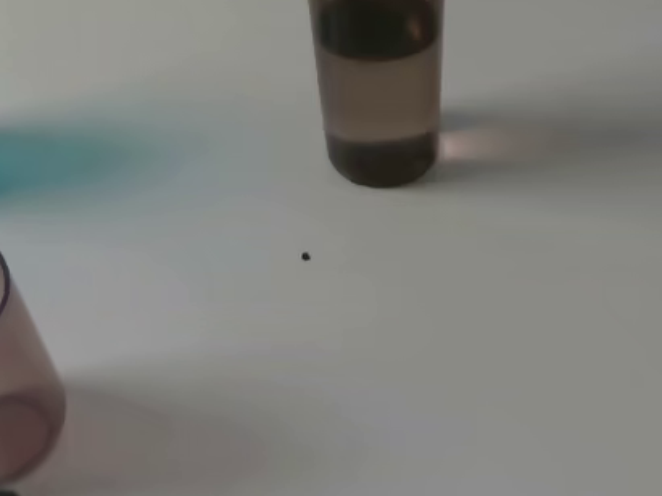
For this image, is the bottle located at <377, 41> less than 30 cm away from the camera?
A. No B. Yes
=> A. No
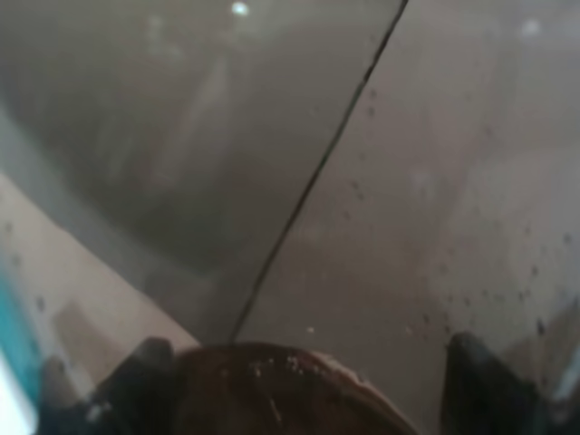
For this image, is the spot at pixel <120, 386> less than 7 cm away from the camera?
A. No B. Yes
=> A. No
